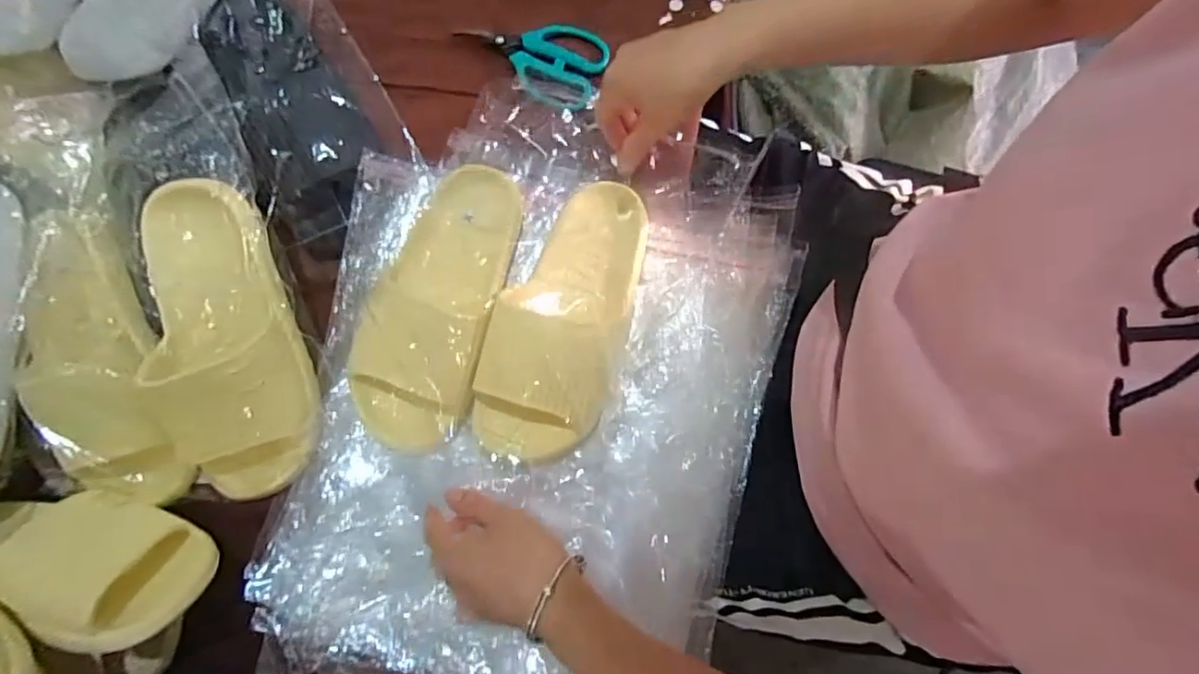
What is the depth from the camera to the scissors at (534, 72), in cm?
54.2
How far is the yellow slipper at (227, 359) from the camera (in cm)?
44.4
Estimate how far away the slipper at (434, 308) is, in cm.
46.5
